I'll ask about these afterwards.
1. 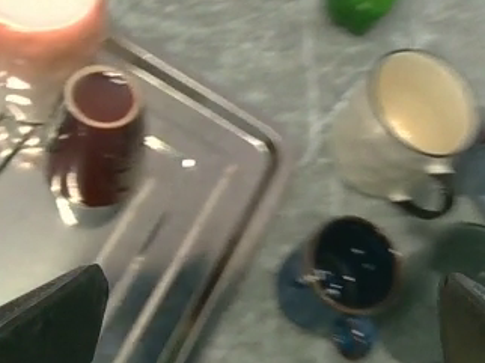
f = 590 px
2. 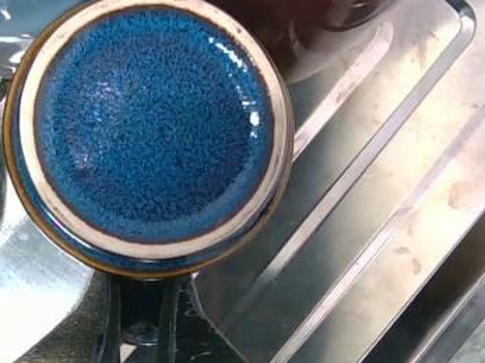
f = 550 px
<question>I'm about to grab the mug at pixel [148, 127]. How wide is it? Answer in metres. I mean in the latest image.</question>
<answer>0.053</answer>
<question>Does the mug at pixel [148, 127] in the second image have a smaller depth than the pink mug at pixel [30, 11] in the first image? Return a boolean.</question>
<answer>true</answer>
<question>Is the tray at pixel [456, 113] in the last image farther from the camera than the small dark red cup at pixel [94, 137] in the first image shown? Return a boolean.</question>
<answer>false</answer>
